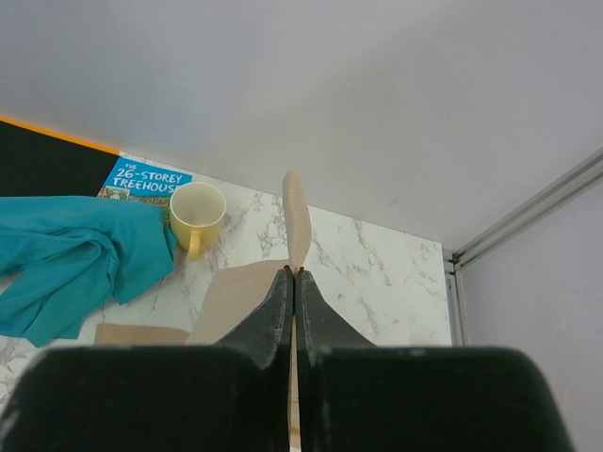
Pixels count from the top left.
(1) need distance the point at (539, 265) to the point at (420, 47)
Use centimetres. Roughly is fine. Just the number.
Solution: 41
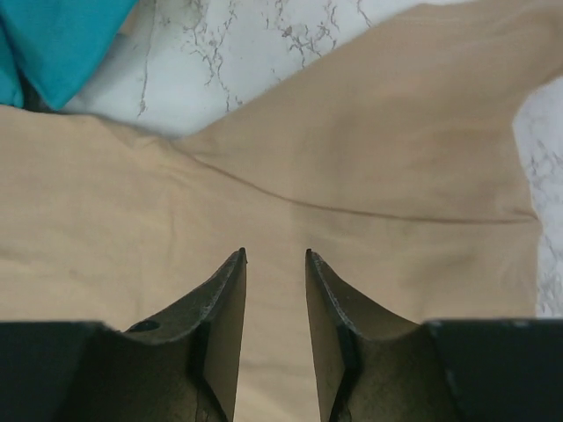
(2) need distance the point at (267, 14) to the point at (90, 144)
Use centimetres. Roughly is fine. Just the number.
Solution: 13
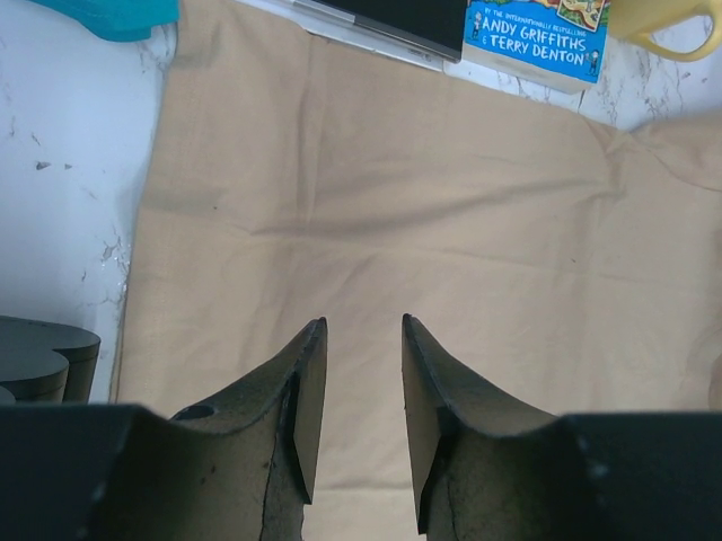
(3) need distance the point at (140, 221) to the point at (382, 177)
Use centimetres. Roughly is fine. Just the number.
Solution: 18
